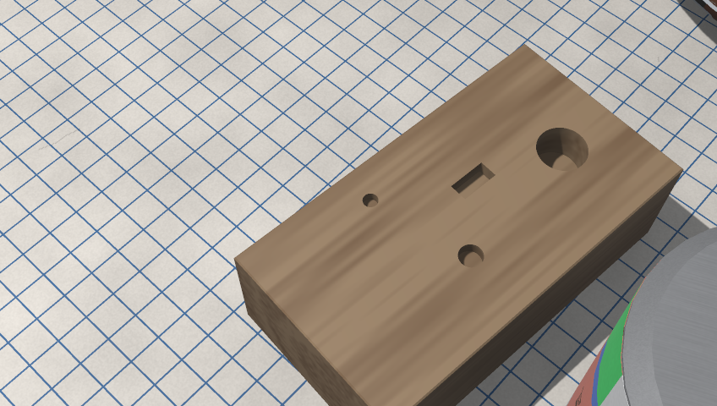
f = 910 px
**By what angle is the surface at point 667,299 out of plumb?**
89°

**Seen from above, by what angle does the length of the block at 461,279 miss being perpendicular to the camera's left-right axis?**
48°

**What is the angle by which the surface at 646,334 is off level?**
45°

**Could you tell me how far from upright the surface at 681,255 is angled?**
45°

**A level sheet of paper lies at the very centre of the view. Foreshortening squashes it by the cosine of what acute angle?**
31°

